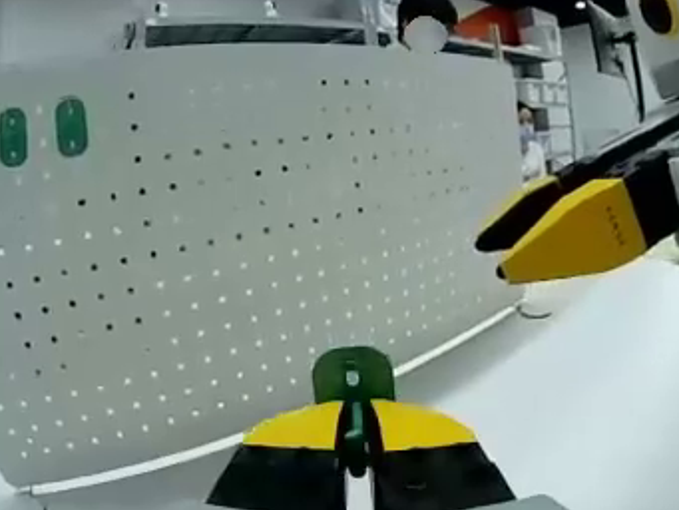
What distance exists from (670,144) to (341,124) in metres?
0.319

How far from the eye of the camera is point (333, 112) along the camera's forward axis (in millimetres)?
387

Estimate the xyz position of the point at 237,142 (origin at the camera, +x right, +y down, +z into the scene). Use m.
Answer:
(-0.087, -0.095, 0.343)

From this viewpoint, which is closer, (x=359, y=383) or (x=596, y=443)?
(x=359, y=383)

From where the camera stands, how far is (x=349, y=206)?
0.414m

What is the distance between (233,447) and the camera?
1.244ft

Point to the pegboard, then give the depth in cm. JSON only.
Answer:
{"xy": [222, 236], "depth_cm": 35.0}

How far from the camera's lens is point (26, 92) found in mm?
240

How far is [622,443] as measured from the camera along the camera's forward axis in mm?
287

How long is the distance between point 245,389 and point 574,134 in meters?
5.287

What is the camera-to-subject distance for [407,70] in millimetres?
427

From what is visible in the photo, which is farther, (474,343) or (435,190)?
(474,343)

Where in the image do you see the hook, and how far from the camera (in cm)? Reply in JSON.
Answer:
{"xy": [353, 377], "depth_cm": 12.4}

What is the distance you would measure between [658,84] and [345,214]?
0.305 m

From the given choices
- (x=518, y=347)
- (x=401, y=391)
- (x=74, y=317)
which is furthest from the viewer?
(x=518, y=347)

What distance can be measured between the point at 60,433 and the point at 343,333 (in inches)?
11.87

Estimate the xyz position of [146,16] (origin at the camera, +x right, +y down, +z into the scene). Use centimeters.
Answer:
(-100.5, -118.0, 173.3)

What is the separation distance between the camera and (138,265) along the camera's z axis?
1.035 ft

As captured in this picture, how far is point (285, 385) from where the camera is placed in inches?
16.05
